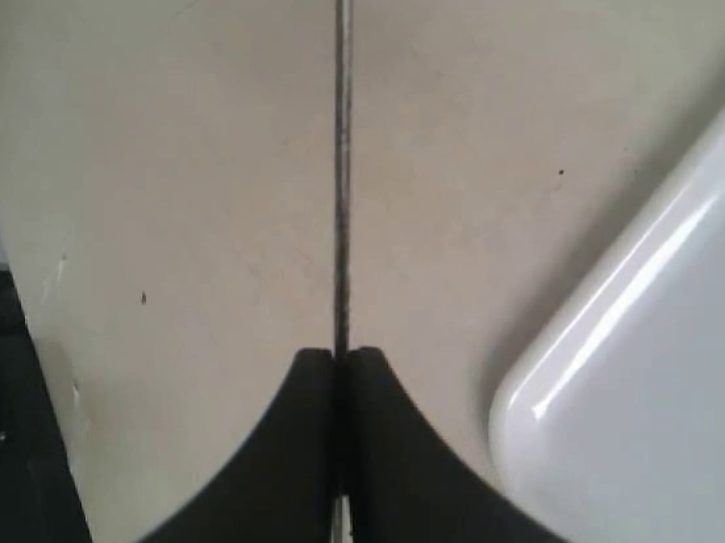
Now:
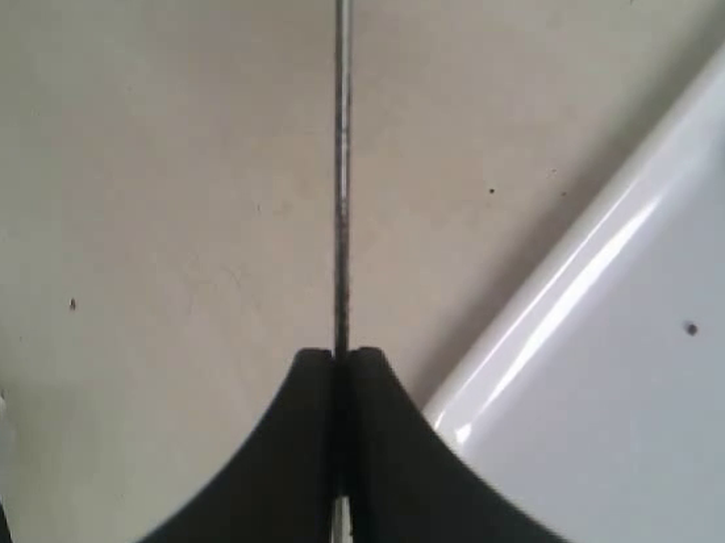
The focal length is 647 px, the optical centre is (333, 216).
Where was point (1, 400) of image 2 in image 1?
[75, 391]
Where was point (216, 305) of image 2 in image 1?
[283, 294]
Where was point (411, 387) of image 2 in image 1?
[483, 367]
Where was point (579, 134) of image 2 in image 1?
[651, 113]
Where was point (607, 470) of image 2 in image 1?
[689, 444]
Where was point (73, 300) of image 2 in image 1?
[143, 294]
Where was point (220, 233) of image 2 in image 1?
[285, 225]
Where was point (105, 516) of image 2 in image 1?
[179, 500]
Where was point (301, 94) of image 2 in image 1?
[364, 87]
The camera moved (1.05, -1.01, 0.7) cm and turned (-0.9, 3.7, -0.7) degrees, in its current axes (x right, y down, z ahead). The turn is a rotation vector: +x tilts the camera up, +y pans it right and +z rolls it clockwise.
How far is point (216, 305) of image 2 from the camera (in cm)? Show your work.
Match in image 1: (283, 294)
Lens distortion: small
Corrected for the turn = (283, 294) rotated by (0.9, -3.7, 0.7) degrees = (240, 283)
Disparity in x = 240 - 216 = 24 px
Pixels from centre = 240 - 333 = -93 px
Depth = (focal length × move right - pixels from centre × move ahead) / disparity = (647 × 1.05 - (-93) × 0.7) / 24 = (679.35 - (-65.1)) / 24 = 744.45 / 24 = 31.0 cm
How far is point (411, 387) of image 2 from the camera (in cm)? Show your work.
Match in image 1: (483, 367)
Lens distortion: small
Corrected for the turn = (483, 367) rotated by (0.9, -3.7, 0.7) degrees = (437, 356)
Disparity in y = 356 - 387 = -31 px
Pixels from centre = 356 - 216 = 140 px
Depth = (focal length × move down - pixels from centre × move ahead) / disparity = (647 × (-1.01) - 140 × 0.7) / (-31) = (-653.47 - 98) / (-31) = -751.47 / (-31) = 24.2 cm
